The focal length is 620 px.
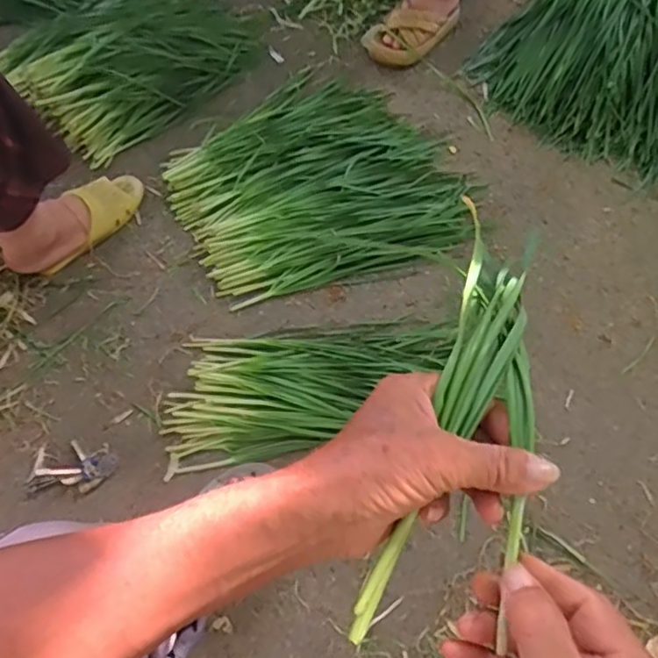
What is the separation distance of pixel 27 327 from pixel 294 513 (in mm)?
814

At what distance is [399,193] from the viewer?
109.6 cm

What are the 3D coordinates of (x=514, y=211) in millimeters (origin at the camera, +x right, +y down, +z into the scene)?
(328, -207, 1096)

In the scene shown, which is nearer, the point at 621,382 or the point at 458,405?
the point at 458,405

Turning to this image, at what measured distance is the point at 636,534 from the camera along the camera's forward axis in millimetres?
847

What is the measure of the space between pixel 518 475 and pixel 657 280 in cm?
86.0

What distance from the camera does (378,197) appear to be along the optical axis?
1.083m

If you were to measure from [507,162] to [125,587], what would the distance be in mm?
1058

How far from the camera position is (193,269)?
1.027 meters

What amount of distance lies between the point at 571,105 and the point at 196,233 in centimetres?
74.4

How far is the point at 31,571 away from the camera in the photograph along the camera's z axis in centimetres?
30.1

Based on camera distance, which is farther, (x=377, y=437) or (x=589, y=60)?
(x=589, y=60)

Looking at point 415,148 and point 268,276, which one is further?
point 415,148

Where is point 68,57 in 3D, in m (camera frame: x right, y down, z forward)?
(-0.469, -0.490, 1.117)

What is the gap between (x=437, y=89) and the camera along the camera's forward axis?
1242 millimetres

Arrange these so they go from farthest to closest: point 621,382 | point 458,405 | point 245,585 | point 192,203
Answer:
point 192,203
point 621,382
point 458,405
point 245,585

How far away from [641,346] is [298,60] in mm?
861

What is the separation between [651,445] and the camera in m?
0.908

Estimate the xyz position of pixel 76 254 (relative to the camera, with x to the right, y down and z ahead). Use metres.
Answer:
(-0.415, -0.122, 1.020)

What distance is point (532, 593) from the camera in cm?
29.6

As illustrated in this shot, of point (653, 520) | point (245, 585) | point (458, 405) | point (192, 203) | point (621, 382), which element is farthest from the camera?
point (192, 203)

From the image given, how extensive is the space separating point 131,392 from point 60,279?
24.0 centimetres

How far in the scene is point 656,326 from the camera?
1.002m
